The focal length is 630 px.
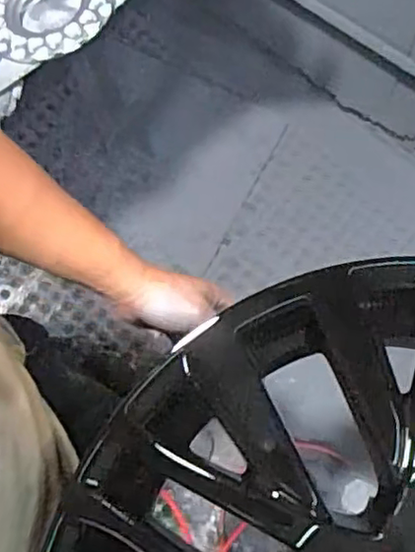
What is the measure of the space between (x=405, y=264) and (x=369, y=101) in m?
1.111

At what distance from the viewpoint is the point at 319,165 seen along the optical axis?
4.933 feet

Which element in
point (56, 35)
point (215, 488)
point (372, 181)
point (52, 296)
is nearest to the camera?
point (215, 488)

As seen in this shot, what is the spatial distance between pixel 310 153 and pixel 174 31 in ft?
1.502

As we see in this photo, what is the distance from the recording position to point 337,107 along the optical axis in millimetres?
1470

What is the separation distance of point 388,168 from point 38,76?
0.859 metres

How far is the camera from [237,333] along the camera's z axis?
0.424m

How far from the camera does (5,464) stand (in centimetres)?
40.6

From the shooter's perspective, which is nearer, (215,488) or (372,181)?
(215,488)

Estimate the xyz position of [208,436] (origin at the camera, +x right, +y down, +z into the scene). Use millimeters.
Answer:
(1, 102, 413)

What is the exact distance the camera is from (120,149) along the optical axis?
1470mm

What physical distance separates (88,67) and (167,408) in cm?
127.0

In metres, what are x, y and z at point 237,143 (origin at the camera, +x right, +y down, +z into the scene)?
(0.072, -0.324, 1.494)

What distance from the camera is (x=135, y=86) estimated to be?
152.0 centimetres

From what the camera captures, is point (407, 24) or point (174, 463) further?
point (407, 24)

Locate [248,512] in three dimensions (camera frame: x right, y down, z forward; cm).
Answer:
(2.6, 14.4, 39.8)

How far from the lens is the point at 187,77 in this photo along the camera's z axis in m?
1.530

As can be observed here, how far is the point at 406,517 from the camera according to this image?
39.6 centimetres

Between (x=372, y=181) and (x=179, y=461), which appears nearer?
(x=179, y=461)

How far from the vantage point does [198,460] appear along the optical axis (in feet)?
1.339

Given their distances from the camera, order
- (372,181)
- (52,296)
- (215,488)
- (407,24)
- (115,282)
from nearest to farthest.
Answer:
(215,488) < (115,282) < (52,296) < (407,24) < (372,181)

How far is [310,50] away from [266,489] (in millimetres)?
1219

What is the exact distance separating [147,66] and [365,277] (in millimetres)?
1261
